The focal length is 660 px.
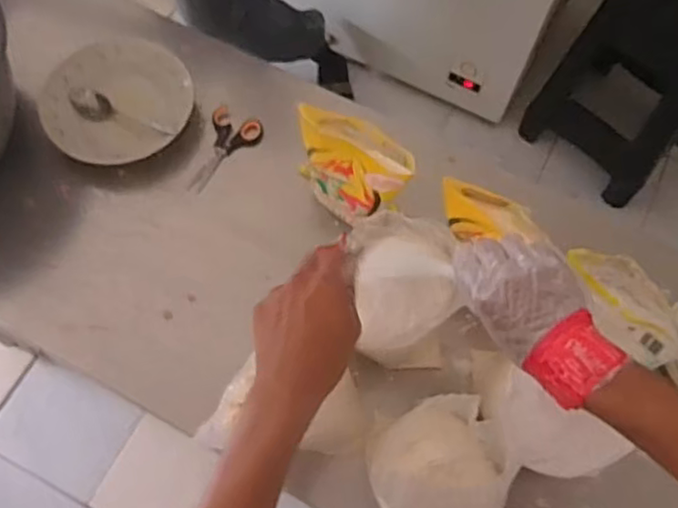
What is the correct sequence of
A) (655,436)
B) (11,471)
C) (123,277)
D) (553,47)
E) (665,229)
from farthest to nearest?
(553,47) → (665,229) → (11,471) → (123,277) → (655,436)

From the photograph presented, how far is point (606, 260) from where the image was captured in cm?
69.1

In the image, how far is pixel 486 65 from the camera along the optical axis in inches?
66.86

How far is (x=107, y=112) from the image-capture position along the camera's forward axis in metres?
0.884

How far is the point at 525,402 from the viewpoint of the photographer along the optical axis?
0.606m

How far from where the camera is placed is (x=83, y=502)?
4.708 feet

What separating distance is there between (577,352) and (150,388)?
0.484m

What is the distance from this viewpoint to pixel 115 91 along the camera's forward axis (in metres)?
0.892

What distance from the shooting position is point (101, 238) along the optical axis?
0.837 metres

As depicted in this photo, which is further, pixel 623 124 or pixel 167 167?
pixel 623 124

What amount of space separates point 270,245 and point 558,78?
3.643 feet

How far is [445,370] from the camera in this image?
2.498ft

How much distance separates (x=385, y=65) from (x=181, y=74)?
1062mm

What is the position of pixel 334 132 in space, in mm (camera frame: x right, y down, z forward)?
(-5, -138, 744)

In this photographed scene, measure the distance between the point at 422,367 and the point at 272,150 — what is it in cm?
35.9

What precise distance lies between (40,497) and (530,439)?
123.9 centimetres

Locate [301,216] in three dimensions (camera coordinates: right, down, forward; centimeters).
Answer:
(-5.0, -5.0, 87.1)

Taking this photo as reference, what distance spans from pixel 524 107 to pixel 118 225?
1279mm

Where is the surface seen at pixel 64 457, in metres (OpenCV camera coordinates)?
(-0.612, 0.454, 1.463)

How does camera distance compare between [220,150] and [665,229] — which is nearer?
[220,150]

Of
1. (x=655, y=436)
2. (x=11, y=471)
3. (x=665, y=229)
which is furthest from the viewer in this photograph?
(x=665, y=229)

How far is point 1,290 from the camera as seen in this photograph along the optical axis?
0.814 meters

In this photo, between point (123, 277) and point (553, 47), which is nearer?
point (123, 277)
